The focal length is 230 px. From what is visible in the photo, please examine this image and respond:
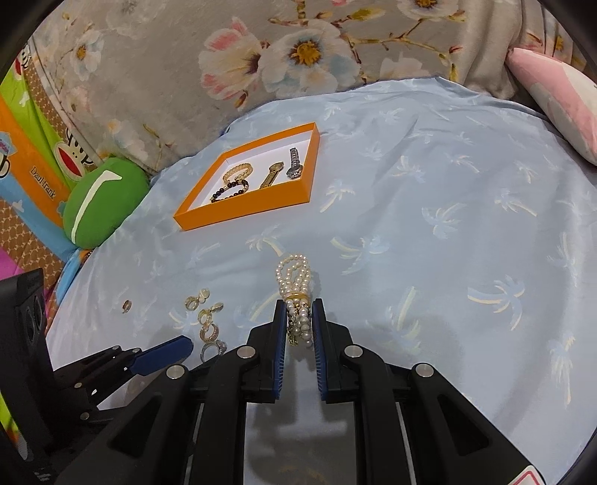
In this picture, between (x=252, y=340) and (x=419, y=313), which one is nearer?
(x=252, y=340)

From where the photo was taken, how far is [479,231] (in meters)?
0.150

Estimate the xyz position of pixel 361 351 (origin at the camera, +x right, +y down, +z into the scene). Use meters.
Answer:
(0.023, 0.038, 0.078)

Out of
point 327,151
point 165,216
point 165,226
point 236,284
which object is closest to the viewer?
point 236,284

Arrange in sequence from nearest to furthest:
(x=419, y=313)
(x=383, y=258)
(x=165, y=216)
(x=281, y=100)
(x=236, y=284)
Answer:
(x=419, y=313) → (x=383, y=258) → (x=236, y=284) → (x=165, y=216) → (x=281, y=100)

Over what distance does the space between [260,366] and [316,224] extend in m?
0.170

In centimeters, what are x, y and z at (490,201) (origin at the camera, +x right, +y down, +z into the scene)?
(18.8, -4.9, 16.6)

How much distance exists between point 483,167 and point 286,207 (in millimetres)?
252

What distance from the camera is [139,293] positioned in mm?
257

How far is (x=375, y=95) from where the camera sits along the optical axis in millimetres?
375

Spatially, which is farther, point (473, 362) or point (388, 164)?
point (388, 164)

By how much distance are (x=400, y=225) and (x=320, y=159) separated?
0.186m

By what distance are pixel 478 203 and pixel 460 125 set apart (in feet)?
0.745

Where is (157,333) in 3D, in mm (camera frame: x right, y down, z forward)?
(-147, 85, 195)

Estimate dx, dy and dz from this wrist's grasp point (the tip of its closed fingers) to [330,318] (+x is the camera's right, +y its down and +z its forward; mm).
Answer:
(20, 10, 23)

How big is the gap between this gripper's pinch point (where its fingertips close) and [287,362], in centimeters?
3.9

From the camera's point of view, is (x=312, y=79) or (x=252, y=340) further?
(x=312, y=79)

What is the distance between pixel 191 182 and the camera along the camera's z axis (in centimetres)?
45.8

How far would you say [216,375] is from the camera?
2.56 inches

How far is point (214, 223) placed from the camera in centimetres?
30.4

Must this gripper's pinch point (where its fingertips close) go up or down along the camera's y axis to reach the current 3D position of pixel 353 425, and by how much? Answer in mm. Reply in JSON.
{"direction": "down", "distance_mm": 60}

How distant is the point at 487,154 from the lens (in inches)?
8.45

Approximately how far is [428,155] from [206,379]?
0.301 meters

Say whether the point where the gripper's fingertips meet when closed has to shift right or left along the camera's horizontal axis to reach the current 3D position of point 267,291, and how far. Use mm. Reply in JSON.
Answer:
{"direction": "left", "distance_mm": 28}

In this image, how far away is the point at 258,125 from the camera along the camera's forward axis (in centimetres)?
45.4

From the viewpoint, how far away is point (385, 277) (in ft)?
0.519

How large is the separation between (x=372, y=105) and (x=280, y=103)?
22.2 cm
